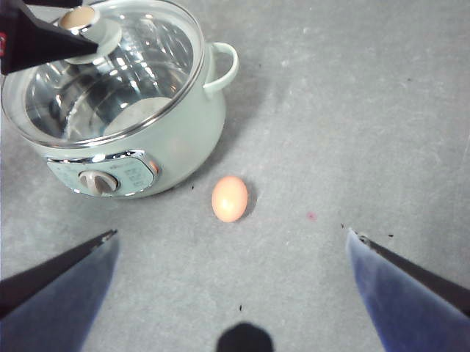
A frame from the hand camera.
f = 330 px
> Would moving the knob rightward in the camera view bring it horizontally closer to the egg at pixel (x=230, y=192)?
Yes
> Of the left or right border of the picture, which does the lid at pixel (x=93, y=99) sit away from?
Right
> Is this statement true or false: the egg at pixel (x=230, y=192) is not to the left of the knob?
True
> Scrolling through this picture from its upper end, which of the lid or the egg at pixel (x=230, y=192) do you come across first?
The lid
> Should the camera swing right or left to carry the lid away from the centre of the view?
Right
> If you read the image row by row starting at the top edge, which of the lid or the egg at pixel (x=230, y=192) comes up first?
The lid
